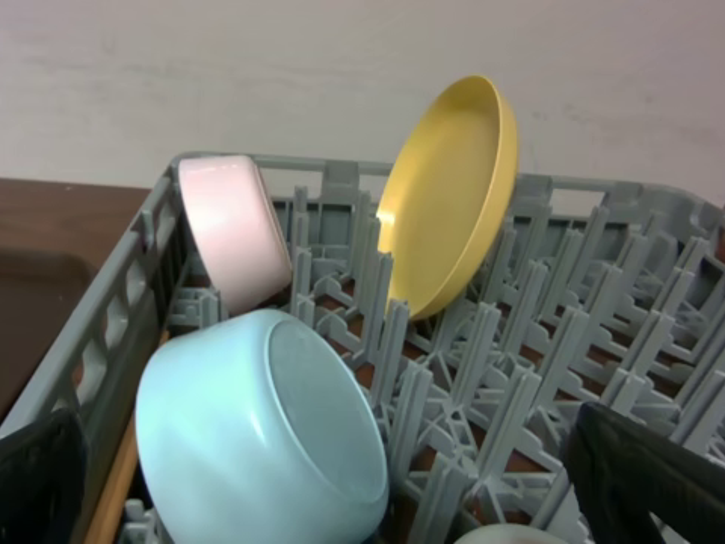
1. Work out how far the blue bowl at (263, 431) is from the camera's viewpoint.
Looks like 0.163 meters.
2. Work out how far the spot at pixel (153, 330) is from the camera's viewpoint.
Looks like 0.322 meters.
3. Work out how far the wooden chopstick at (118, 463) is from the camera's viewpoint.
Looks like 0.244 meters.
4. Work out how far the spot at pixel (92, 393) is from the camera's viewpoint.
Looks like 0.226 meters.
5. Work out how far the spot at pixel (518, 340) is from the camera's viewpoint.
Looks like 0.376 meters.
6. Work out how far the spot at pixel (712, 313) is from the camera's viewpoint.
Looks like 0.458 meters.
